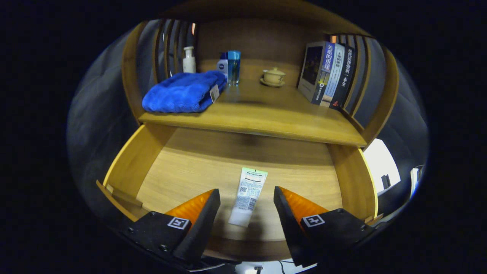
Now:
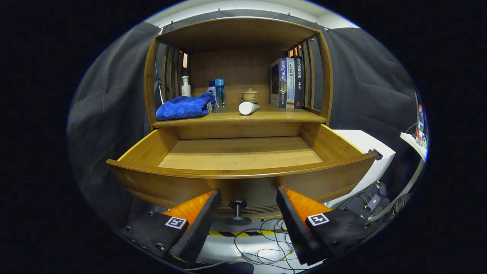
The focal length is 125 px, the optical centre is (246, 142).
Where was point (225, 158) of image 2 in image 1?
[229, 170]
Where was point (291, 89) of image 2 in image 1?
[333, 83]
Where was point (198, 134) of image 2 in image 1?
hidden
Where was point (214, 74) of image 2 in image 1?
[228, 45]
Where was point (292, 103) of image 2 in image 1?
[328, 101]
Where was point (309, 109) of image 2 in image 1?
[349, 117]
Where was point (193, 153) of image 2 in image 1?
[190, 154]
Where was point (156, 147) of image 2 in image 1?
[145, 147]
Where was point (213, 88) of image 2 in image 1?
[225, 61]
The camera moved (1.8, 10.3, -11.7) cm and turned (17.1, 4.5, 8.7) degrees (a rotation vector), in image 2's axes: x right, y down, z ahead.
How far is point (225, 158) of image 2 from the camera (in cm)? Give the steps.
Match in image 1: (229, 170)
Lens distortion: too large to triangulate
Depth by eye: about 35.4 cm
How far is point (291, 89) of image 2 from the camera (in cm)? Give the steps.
Match in image 1: (333, 83)
Lens distortion: too large to triangulate
Depth by eye: about 43.6 cm
